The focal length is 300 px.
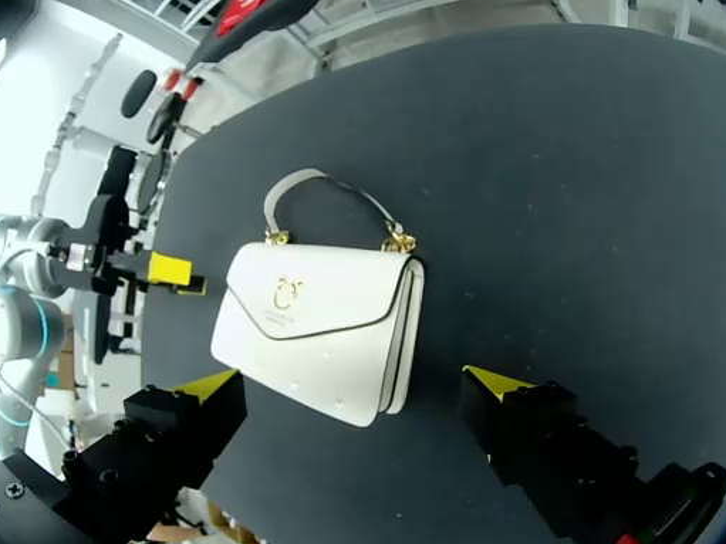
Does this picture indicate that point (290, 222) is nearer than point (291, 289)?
No

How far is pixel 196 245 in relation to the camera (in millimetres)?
452

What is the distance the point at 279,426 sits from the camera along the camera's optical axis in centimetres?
30.3

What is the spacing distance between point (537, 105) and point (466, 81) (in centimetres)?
8.4

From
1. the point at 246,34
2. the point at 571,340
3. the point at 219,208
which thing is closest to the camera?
the point at 571,340

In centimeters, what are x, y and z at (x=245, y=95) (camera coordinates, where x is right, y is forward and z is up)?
(-49.8, 105.1, 75.0)

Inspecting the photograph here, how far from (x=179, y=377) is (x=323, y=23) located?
2149 mm

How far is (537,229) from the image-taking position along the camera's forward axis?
0.701 ft

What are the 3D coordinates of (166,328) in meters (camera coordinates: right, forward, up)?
(-0.363, 0.467, -0.110)

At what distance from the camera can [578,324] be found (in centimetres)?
18.5

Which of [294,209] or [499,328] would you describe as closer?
[499,328]

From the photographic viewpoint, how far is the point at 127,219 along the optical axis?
27.4cm

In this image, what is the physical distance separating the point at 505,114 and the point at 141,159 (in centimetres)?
180.2

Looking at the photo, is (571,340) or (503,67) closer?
(571,340)

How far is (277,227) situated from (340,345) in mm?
193

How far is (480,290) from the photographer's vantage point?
230 mm

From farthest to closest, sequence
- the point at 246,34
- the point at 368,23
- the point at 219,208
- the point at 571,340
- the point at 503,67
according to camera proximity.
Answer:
the point at 368,23 → the point at 246,34 → the point at 219,208 → the point at 503,67 → the point at 571,340

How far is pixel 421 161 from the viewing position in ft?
0.905

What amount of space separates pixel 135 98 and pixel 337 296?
1803 millimetres

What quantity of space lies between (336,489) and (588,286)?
302mm

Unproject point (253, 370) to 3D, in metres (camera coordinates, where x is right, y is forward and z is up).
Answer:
(-0.100, 0.255, -0.092)

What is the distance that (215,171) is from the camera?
470mm

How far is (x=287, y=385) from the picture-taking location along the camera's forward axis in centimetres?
23.4
